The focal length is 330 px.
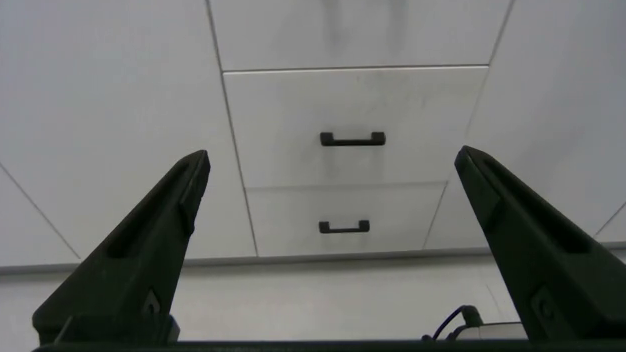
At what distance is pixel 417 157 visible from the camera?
54.1 centimetres

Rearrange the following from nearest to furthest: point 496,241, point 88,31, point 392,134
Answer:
point 496,241
point 88,31
point 392,134

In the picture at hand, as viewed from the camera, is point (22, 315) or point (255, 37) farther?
point (22, 315)

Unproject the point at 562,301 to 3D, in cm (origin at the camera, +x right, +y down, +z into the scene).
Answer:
(5.7, 2.9, 7.5)

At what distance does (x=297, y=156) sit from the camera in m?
0.53

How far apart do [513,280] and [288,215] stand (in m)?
0.54

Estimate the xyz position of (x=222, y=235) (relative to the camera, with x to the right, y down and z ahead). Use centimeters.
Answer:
(-18.0, 11.9, 65.8)

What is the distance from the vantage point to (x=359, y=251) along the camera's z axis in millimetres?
693

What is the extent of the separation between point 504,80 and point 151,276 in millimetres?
514

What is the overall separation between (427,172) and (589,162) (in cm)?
28.6

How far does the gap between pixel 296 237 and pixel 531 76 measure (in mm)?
474

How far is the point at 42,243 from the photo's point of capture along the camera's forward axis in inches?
26.52

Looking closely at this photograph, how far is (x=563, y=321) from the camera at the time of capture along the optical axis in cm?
7.5

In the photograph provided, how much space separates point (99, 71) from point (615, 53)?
69.1cm

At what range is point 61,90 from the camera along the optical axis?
45.6cm

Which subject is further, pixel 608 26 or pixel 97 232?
pixel 97 232

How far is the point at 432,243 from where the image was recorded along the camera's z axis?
691mm

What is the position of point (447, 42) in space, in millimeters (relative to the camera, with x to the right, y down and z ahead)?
(173, -171, 424)

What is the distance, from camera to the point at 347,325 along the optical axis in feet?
2.26

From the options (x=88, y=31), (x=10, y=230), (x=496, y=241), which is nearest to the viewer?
(x=496, y=241)

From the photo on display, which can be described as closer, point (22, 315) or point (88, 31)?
point (88, 31)

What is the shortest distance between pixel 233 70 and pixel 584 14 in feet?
1.47

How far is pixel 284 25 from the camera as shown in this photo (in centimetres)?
40.7
